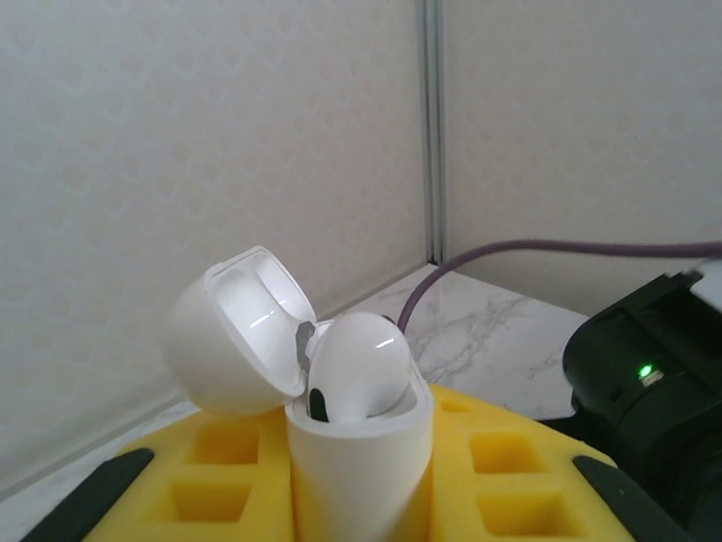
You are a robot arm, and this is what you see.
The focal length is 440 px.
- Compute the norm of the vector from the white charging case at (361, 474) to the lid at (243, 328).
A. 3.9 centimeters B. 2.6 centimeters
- B
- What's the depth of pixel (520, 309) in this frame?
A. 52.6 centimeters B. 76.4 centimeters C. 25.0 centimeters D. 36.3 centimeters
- B
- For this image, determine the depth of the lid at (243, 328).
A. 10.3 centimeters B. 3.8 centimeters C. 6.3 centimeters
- C
